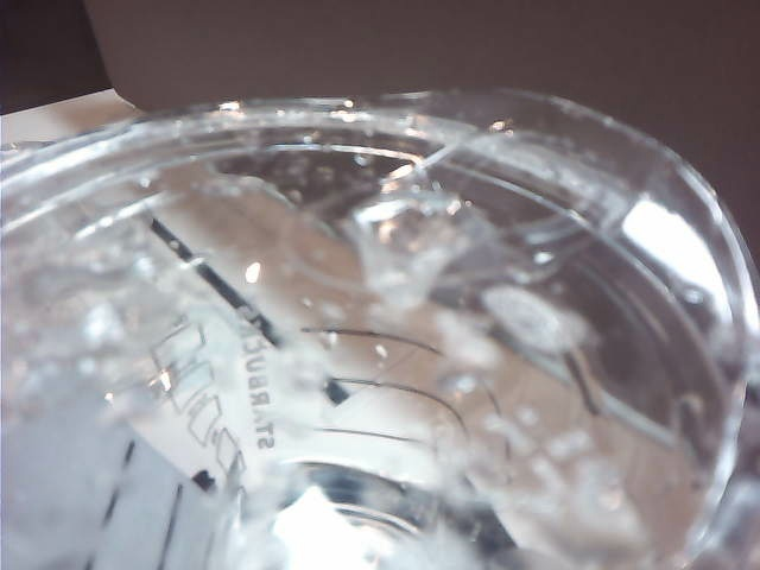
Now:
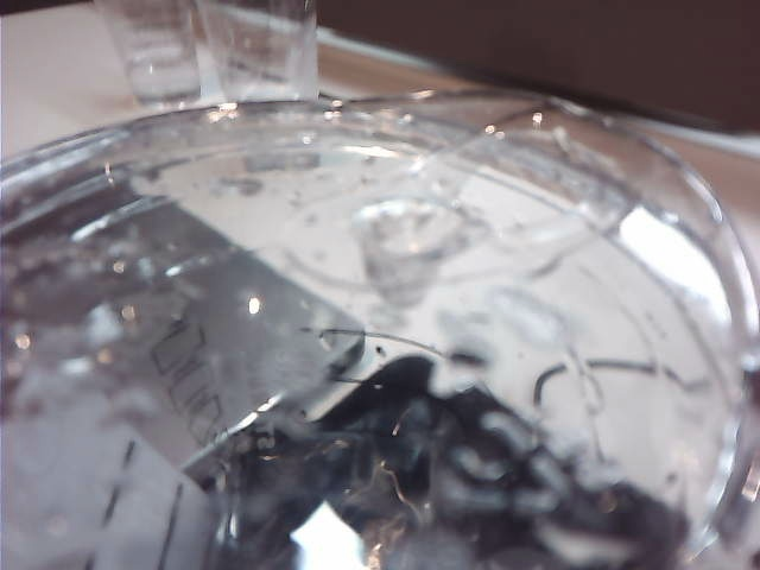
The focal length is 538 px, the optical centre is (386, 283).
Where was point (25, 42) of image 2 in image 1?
out of view
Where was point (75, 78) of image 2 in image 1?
out of view
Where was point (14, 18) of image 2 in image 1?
out of view
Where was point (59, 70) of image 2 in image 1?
out of view
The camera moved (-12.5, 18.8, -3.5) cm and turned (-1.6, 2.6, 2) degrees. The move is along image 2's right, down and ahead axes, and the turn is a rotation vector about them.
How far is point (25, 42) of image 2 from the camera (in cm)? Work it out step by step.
In image 1: out of view, so can't triangulate
Estimated depth ~ 76.1 cm
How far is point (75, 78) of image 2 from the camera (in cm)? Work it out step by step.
In image 1: out of view, so can't triangulate
Estimated depth ~ 62.3 cm
